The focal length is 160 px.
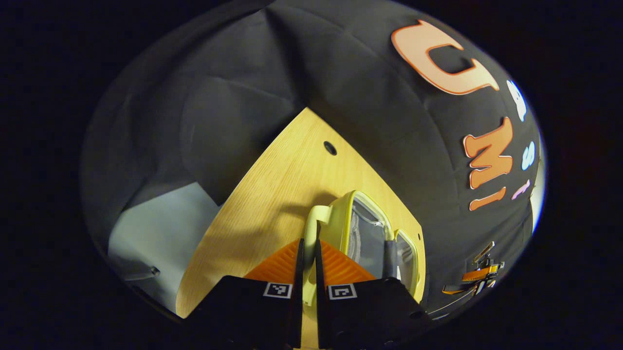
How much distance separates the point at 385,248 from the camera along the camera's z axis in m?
0.310

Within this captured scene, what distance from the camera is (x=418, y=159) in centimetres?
51.4

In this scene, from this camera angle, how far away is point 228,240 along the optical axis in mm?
172

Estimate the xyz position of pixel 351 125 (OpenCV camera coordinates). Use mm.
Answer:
(148, -217, 524)

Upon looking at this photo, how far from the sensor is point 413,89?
0.308 metres

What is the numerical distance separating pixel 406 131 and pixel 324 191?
38.2 centimetres

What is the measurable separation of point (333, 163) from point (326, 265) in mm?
390

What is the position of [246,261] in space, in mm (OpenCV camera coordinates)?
(-87, 129, 170)

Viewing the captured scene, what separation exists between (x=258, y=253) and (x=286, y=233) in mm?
65

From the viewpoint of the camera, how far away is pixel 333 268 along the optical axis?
0.312 feet

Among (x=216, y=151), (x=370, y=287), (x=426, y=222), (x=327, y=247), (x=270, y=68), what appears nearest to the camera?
(x=370, y=287)

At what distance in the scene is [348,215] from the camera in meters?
0.220

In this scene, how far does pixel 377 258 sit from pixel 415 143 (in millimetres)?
461

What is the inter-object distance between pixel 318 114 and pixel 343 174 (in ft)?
0.967

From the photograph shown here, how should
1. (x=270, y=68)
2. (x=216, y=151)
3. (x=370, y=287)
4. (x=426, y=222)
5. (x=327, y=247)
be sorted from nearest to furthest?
(x=370, y=287) < (x=327, y=247) < (x=270, y=68) < (x=216, y=151) < (x=426, y=222)

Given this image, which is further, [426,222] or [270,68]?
[426,222]

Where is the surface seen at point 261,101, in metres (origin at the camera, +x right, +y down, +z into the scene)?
(-0.179, -0.317, 0.482)

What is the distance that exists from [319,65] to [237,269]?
578 millimetres

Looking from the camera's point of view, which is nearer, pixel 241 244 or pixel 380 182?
pixel 241 244

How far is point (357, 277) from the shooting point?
8.0cm

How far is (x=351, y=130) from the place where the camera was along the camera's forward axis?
54.1 cm

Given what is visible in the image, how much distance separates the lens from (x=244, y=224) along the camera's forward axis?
0.201 metres

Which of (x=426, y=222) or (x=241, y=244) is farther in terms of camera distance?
(x=426, y=222)
